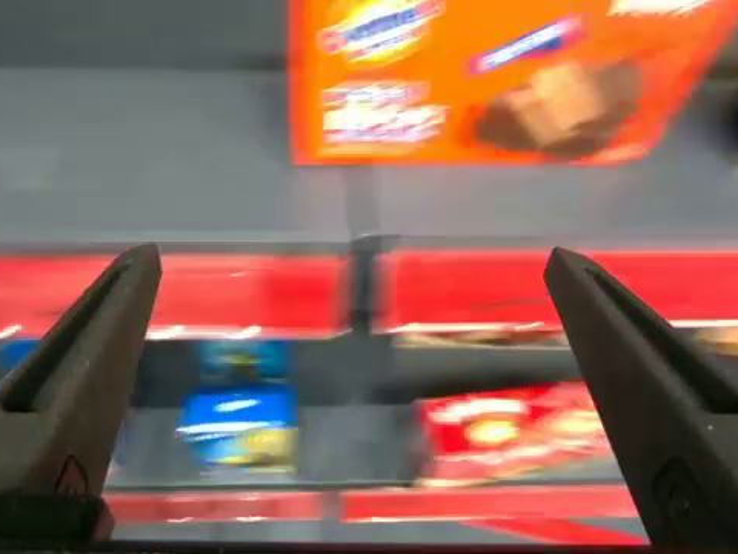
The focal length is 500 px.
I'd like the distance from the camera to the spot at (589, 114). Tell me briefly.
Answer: Around 10.0 inches.
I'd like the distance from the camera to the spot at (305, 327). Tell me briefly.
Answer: Around 9.8 inches.
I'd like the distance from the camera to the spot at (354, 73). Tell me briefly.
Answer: Around 8.8 inches.
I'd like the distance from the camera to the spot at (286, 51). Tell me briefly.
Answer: Around 12.8 inches.
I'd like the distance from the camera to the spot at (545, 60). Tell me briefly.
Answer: Around 9.0 inches.
